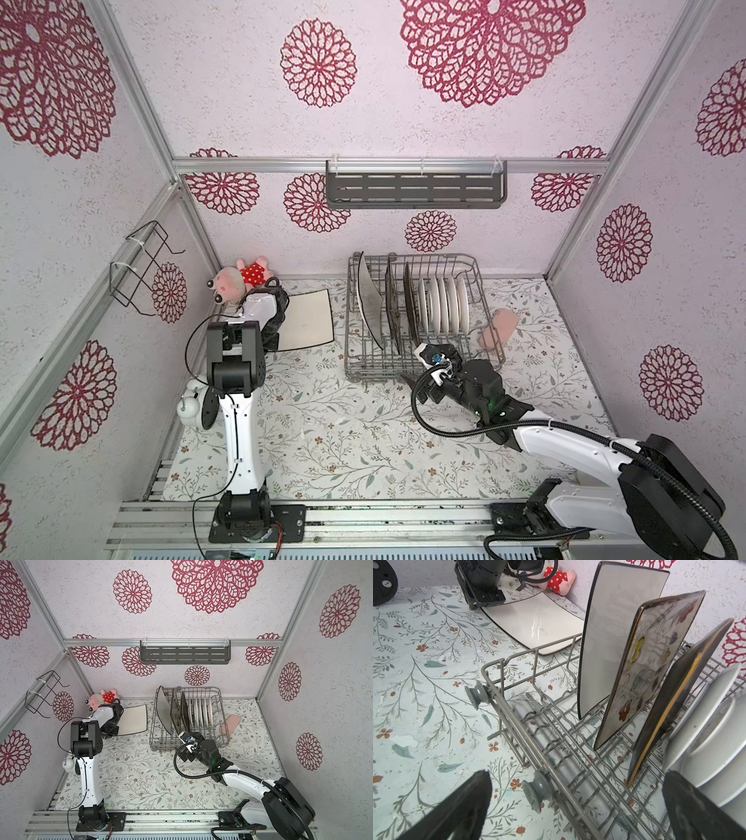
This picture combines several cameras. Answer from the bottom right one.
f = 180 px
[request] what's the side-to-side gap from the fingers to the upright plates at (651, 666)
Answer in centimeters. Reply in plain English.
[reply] Measured left/right from the fingertips, the upright plates at (651, 666) sit 11.7 cm right.
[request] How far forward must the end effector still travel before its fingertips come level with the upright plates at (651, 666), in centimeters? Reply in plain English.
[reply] The fingertips would come level with the upright plates at (651, 666) after a forward move of 19.5 cm.
